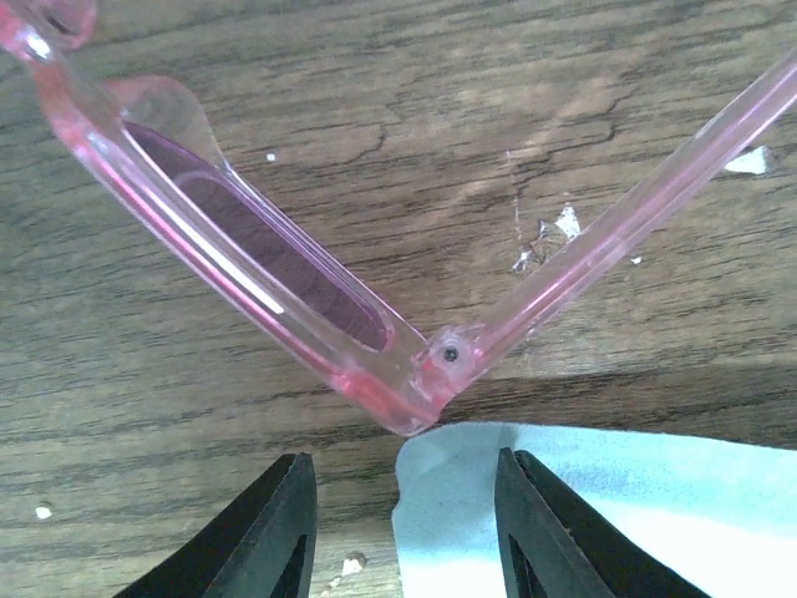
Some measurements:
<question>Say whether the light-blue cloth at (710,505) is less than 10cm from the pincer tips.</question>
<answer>yes</answer>
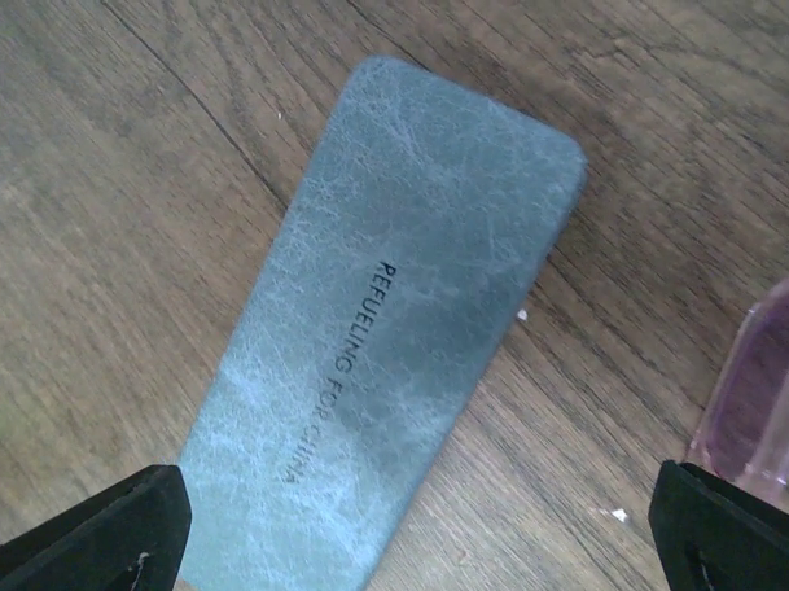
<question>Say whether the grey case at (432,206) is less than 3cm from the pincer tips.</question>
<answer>no</answer>
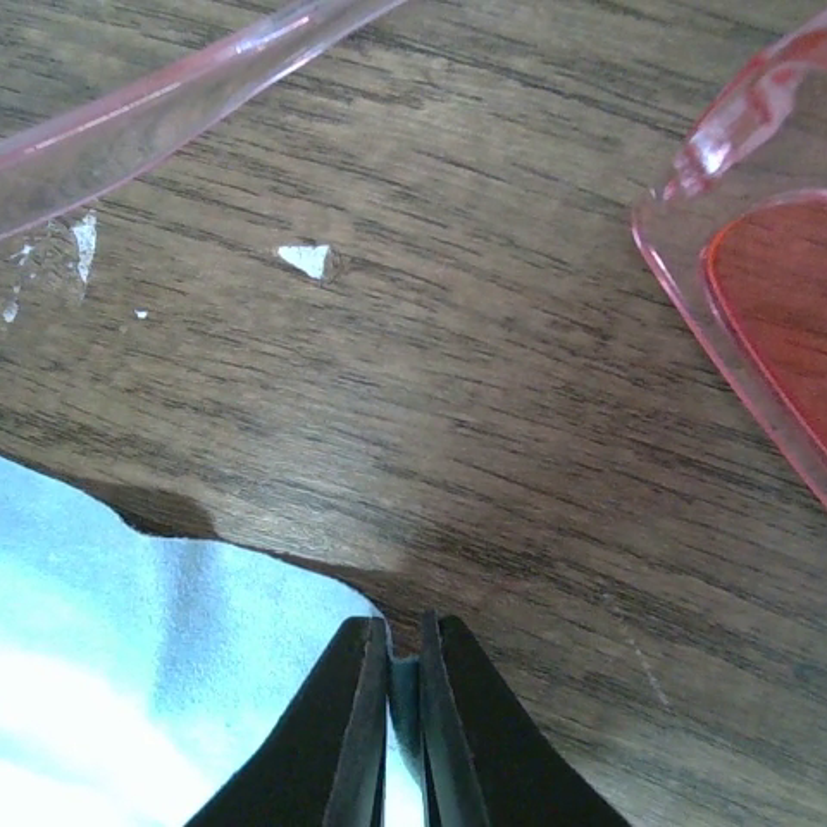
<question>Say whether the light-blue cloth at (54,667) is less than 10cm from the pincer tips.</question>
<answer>yes</answer>
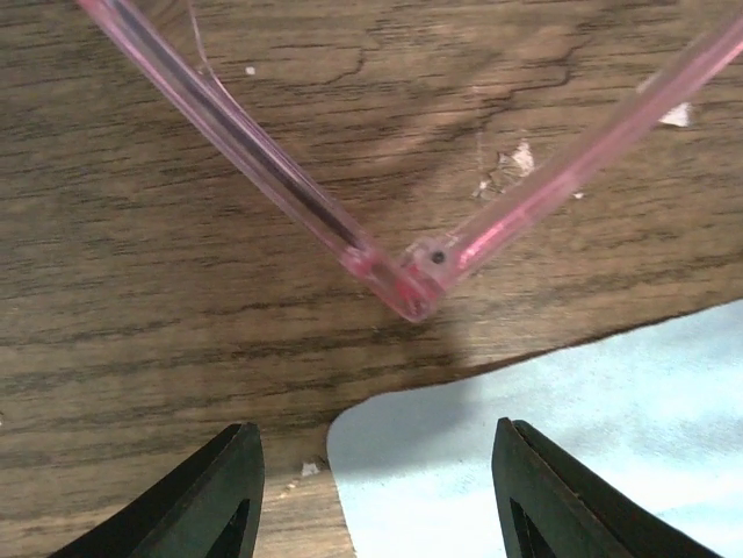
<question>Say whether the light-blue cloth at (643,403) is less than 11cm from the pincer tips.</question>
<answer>yes</answer>
